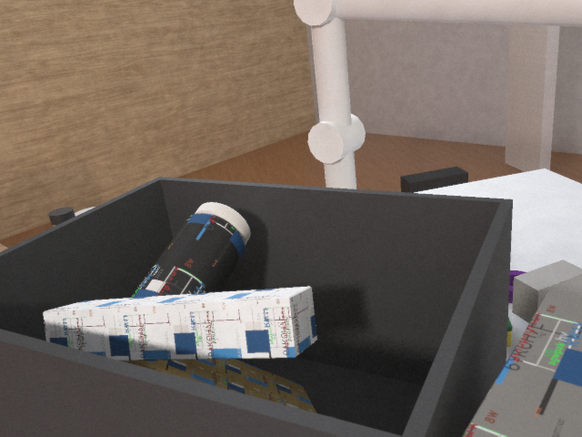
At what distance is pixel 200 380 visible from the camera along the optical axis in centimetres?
44.2

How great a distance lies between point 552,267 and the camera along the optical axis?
66.4 centimetres

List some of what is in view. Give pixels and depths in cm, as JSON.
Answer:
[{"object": "box", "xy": [189, 325], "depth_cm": 36.8}, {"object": "block", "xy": [544, 280], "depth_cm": 63.7}]

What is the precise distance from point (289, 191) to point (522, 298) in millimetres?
329

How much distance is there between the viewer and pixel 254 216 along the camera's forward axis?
0.589 meters

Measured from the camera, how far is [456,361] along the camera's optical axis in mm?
277

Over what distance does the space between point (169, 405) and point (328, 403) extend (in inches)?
12.25

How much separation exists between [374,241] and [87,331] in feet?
0.889

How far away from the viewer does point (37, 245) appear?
1.652 feet

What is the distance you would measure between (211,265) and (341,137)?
0.445m

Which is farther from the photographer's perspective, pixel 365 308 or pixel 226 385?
pixel 365 308

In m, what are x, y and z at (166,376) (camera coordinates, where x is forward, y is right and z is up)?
(0.289, -0.066, -0.084)

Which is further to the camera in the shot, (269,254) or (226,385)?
(269,254)

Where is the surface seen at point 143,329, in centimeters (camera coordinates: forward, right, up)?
(38.2, -10.3, -7.8)

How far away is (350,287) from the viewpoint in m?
0.564

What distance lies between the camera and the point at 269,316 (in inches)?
13.60

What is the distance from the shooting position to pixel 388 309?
1.808ft
